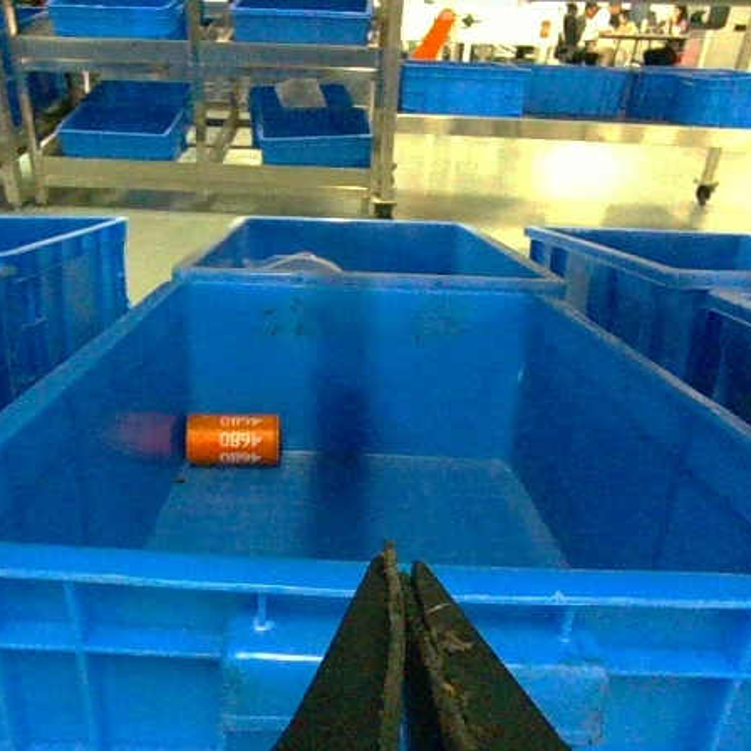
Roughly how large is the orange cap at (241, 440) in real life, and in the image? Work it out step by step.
Physical span ≈ 7.8 cm
Opposite edges: (186, 440), (279, 440)
Span in the image = 279 - 186 = 93 px
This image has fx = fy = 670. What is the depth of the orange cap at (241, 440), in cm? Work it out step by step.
Depth = focal length * physical span / span in the image = 670 * 7.8 / 93 = 56.2 cm
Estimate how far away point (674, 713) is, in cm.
19.9
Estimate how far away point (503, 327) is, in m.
0.574
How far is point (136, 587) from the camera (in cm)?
18.1
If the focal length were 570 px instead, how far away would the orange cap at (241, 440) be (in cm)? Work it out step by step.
Depth = focal length * physical span / span in the image = 570 * 7.8 / 93 = 47.8 cm
